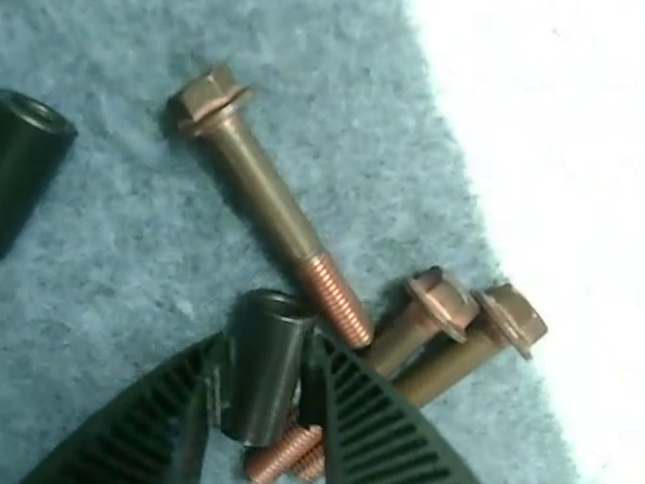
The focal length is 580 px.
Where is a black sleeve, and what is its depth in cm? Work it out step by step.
Pixel: (264, 385)
Opposite edges: (240, 442), (281, 291)
Apparent size = √((281 - 240)² + (442 - 291)²) = 156 px
Physical size ≈ 3.7 cm
Depth = focal length · physical size / apparent size = 580 · 3.7 / 156 = 13.8 cm
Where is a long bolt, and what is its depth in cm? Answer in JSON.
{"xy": [264, 203], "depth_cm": 13.1}
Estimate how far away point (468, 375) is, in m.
0.157
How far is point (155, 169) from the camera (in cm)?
13.6
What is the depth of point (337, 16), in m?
0.131
